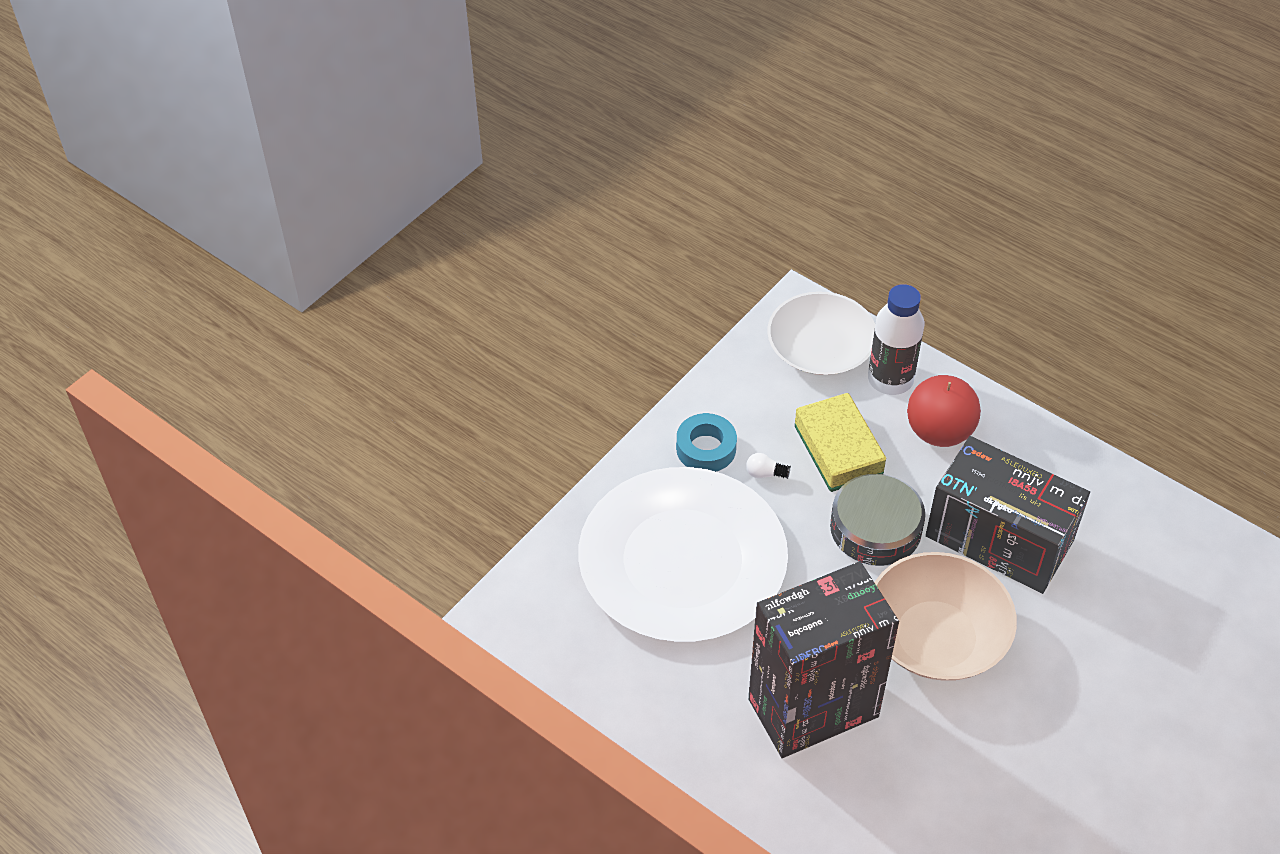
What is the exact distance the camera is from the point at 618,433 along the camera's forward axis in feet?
9.22

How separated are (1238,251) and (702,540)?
1801 millimetres

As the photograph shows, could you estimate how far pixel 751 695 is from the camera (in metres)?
1.49

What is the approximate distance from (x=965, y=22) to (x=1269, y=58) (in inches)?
23.11

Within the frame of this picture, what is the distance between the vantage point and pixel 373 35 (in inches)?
108.36

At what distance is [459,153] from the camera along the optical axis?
3117 millimetres

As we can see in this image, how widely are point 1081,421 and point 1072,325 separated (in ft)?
0.68

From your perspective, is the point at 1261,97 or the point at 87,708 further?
the point at 1261,97

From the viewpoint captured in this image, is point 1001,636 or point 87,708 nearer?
point 1001,636

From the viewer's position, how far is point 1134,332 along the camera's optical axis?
293.6 centimetres

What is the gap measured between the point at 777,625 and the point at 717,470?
31.3 centimetres

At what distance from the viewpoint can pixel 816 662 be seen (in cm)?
136.2

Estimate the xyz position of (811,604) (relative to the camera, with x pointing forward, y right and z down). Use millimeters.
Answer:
(1381, 137, 141)

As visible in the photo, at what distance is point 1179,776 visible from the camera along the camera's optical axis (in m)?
1.46

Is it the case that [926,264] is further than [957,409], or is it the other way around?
[926,264]

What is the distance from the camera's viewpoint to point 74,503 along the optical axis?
2731 millimetres

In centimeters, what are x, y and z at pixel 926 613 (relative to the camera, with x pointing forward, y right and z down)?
(155.6, 25.7, 16.7)

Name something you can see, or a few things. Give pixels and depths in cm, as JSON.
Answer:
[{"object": "sponge", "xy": [839, 440], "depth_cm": 164.6}]
